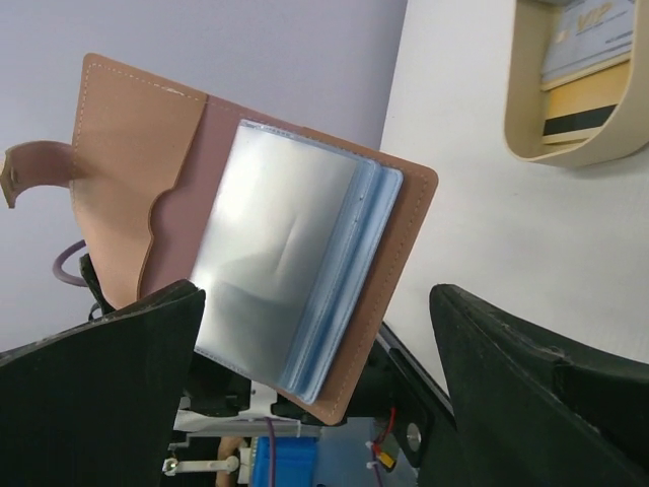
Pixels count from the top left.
**Question:** What's the left-right separation from the fingertips to the brown card holder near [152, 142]?
**Answer:** 0.069 m left

**Question:** Tell me the along-axis distance from the gripper's tips to the brown card holder.
**Answer:** Roughly 0.056 m

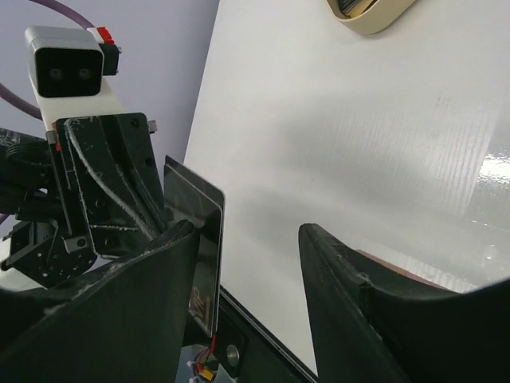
**Question:** What's the left-right separation from the fingertips to the black VIP card?
**Answer:** 0.027 m left

**Question:** Tell me the along-axis distance from the gripper's tips to the black VIP card.
**Answer:** Roughly 0.014 m

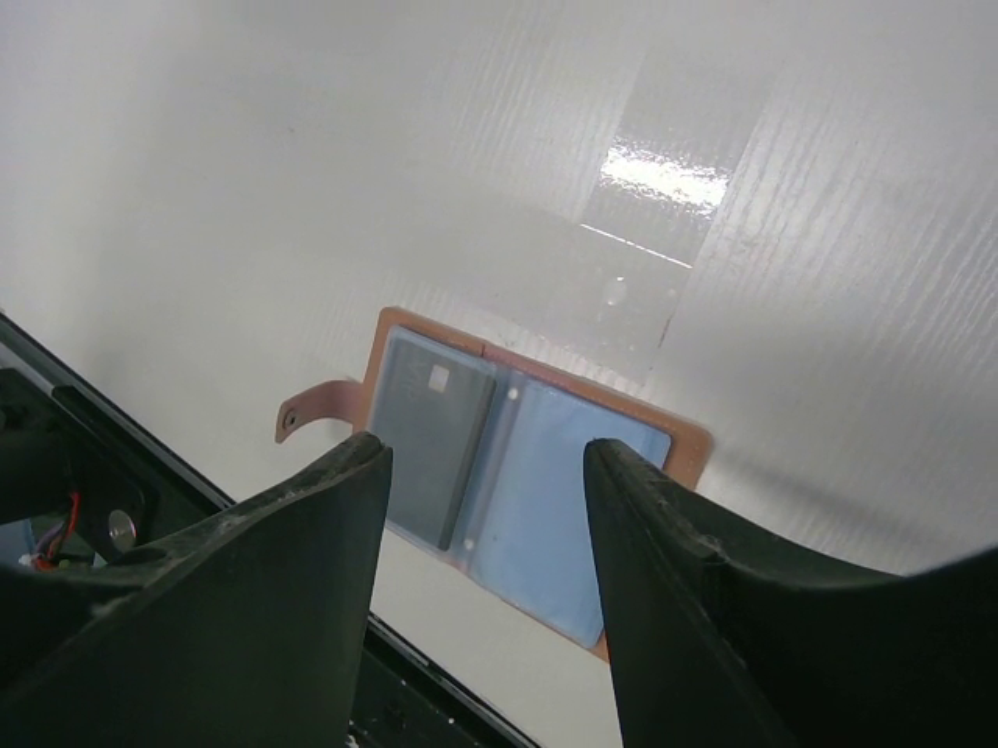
**Question:** Tell me the along-axis distance from the gripper's tips to the card holder near [487, 427].
**Answer:** Roughly 0.070 m

